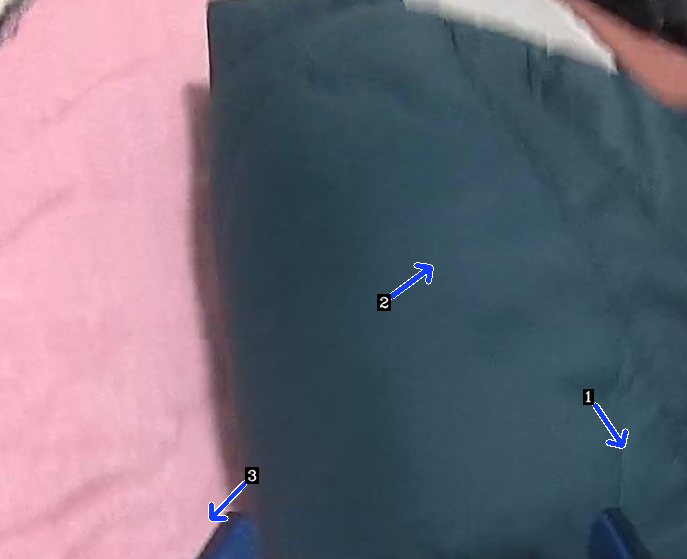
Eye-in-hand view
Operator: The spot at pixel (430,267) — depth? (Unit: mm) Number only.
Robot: 164
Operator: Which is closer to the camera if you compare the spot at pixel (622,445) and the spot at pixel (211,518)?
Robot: spot at pixel (622,445)
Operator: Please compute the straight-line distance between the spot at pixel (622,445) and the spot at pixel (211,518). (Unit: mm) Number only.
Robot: 152
